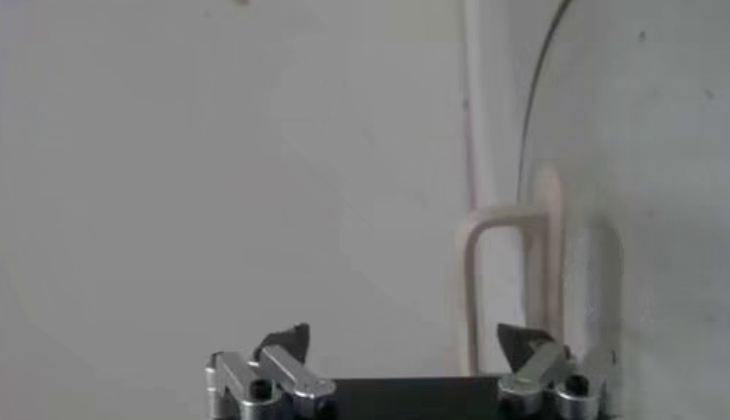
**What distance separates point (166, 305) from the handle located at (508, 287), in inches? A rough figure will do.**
approximately 18 in

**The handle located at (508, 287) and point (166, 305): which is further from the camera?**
point (166, 305)

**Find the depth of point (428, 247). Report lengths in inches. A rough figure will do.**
approximately 24 in

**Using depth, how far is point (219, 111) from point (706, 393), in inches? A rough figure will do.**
approximately 23 in

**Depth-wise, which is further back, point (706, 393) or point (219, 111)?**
point (219, 111)

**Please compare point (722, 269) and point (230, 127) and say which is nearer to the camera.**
point (722, 269)

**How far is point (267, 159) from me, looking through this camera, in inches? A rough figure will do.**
approximately 24 in

